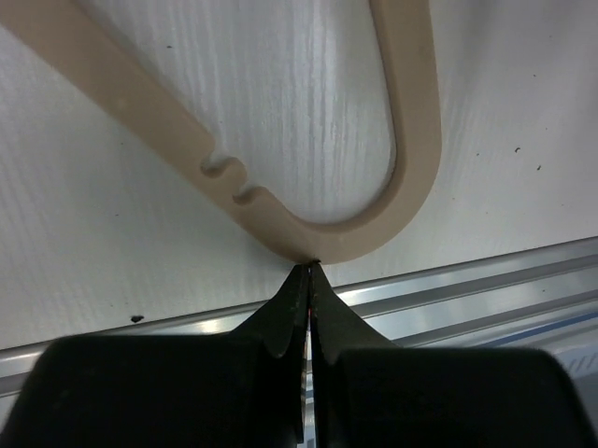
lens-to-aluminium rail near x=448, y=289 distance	182 millimeters.
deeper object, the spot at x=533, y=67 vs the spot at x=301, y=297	The spot at x=533, y=67.
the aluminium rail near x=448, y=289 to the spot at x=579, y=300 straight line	109 millimeters.
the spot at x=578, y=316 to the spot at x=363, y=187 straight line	198 millimeters.
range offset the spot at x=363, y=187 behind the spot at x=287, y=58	30 millimeters.
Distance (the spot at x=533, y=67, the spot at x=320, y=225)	99 millimeters.
